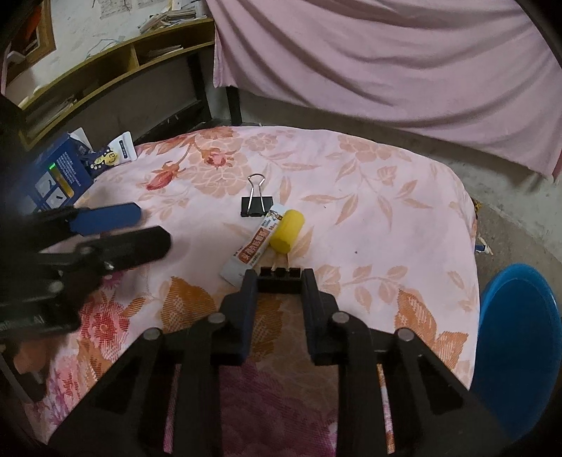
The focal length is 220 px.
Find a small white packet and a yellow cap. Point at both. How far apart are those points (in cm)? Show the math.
Small white packet: pixel (244, 259), depth: about 13.4 cm
Yellow cap: pixel (283, 238), depth: about 13.6 cm
Difference in the image plane: about 2.8 cm
Depth difference = 13.6 - 13.4 = 0.2 cm
Total distance = sqrt(difference in the image plane^2 + depth difference^2) = sqrt(2.8^2 + 0.2^2) = 2.8 cm
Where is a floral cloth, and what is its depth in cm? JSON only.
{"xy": [387, 238], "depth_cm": 13.5}
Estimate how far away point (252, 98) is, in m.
1.09
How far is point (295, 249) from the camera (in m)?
0.14
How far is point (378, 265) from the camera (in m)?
0.12
